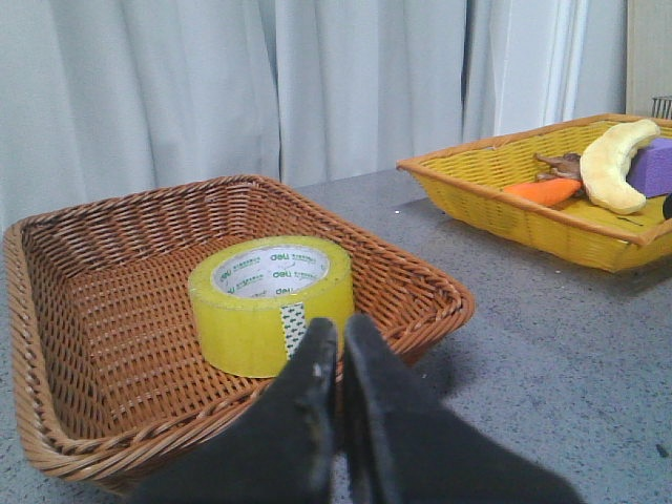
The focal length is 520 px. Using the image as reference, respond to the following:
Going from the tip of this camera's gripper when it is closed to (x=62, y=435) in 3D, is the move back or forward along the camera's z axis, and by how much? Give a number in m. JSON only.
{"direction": "forward", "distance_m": 0.091}

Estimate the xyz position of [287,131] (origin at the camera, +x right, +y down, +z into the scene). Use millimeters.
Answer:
(-66, -132, 690)

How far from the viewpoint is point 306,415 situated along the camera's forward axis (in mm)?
71

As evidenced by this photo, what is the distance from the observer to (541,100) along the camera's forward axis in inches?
36.51

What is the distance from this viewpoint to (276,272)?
38.3cm

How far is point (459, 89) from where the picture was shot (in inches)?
32.97

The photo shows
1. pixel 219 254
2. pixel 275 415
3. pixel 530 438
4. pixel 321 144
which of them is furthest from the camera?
pixel 321 144

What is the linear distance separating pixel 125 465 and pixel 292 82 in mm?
547

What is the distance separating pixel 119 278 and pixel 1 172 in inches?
8.49

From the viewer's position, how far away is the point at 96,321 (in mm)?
400

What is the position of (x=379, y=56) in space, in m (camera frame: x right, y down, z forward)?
(0.060, -0.246, 0.732)

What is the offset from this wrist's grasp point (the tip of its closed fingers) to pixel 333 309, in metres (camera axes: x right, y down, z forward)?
(-0.002, 0.016, 0.207)

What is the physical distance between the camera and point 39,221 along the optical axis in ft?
1.480

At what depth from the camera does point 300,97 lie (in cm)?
68.6

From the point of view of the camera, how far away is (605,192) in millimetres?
586

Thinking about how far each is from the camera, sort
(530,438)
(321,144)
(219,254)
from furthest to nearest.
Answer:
1. (321,144)
2. (219,254)
3. (530,438)

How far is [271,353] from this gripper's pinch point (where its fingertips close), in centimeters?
20.5

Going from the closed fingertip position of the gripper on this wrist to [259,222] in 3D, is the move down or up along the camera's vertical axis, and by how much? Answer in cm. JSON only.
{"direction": "up", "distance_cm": 4.2}

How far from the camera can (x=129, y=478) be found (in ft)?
0.710

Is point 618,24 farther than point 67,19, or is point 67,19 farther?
point 618,24

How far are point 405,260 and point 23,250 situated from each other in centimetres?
29.0

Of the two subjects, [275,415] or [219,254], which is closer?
[275,415]

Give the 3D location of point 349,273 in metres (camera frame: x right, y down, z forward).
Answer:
(0.008, 0.028, 0.344)

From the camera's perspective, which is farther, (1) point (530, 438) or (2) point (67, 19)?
(2) point (67, 19)

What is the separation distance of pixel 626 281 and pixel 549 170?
27.6cm

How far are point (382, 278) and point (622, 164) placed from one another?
0.385m

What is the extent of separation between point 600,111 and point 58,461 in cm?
107.1
